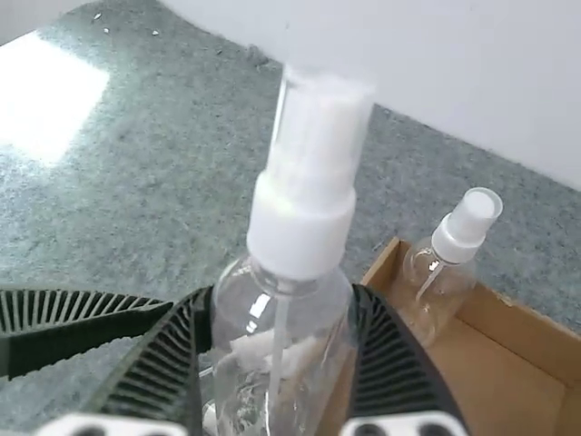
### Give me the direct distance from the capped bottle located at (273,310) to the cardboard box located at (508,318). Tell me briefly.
That's roughly 26.7 centimeters.

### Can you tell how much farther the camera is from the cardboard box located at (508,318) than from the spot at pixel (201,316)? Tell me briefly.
19.9 centimeters farther.

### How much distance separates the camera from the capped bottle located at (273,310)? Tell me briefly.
It's roughly 11.1 centimeters from the lens.

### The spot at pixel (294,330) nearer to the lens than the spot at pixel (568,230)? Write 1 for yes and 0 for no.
1

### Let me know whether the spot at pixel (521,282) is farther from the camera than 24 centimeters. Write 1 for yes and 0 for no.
1

